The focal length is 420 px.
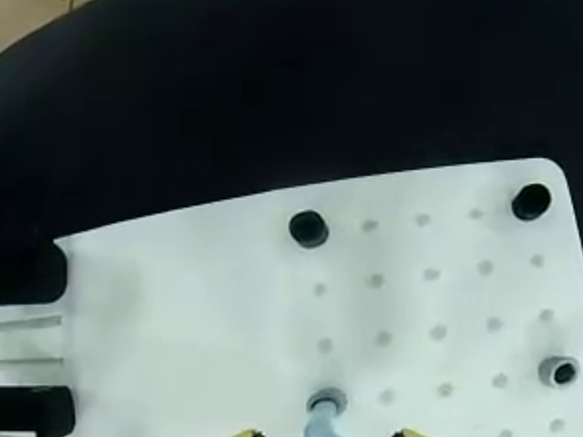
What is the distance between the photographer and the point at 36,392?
141mm

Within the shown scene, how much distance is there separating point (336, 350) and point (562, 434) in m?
0.09

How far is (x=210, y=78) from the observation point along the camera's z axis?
0.639 ft

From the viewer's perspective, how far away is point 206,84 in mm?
194

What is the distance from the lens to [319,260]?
0.15 metres

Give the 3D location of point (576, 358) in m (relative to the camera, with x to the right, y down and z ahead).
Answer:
(0.099, 0.046, 0.116)

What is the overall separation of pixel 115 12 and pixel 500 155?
9.72 inches

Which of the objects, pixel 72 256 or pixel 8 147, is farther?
pixel 8 147

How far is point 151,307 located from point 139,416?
44 millimetres

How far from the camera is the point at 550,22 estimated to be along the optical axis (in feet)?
0.54

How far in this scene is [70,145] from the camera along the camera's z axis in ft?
0.68

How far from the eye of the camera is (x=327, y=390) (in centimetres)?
13.2

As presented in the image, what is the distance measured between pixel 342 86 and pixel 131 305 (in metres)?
0.13

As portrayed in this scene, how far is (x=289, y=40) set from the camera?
0.19 meters

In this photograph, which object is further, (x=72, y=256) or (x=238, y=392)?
(x=72, y=256)

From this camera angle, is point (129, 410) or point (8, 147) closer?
point (129, 410)

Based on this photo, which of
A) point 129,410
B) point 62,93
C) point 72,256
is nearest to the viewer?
point 129,410

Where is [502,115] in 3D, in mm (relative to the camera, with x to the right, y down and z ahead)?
(85, -46, 155)

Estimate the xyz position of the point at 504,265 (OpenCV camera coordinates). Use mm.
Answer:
(74, 15, 132)

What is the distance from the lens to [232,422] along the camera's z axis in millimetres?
138

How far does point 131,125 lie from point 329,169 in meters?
0.11

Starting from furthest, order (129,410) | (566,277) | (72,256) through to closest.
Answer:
(72,256)
(129,410)
(566,277)

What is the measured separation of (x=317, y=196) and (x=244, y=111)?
5.8 centimetres
